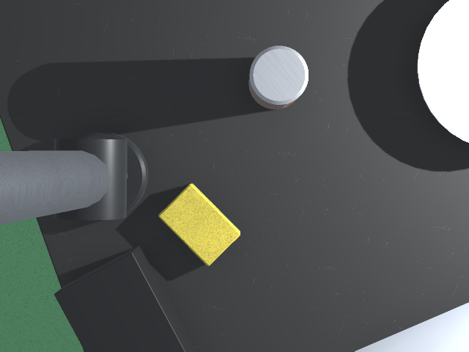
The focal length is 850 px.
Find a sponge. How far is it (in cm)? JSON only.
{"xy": [199, 224], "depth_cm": 104.5}
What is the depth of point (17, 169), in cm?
69.8
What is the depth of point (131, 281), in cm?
100.2
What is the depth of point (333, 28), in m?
1.06
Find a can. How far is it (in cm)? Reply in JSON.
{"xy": [278, 77], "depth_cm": 94.4}
